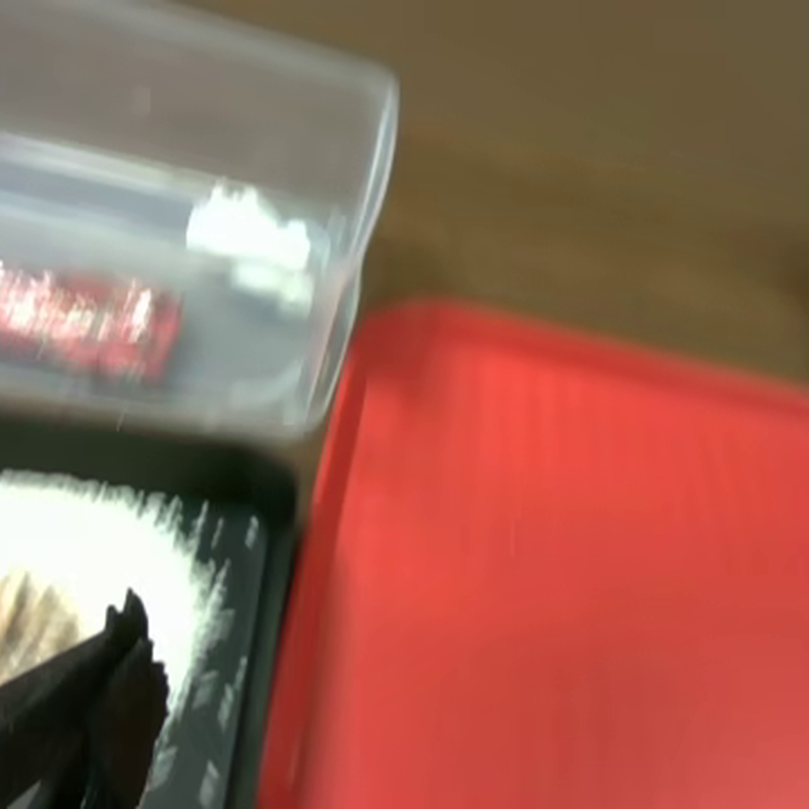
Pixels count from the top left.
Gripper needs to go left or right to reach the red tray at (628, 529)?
right

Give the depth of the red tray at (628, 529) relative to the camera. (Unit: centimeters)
36.8

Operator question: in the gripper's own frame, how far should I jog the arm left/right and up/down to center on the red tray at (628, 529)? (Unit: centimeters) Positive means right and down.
(5.9, 14.5)

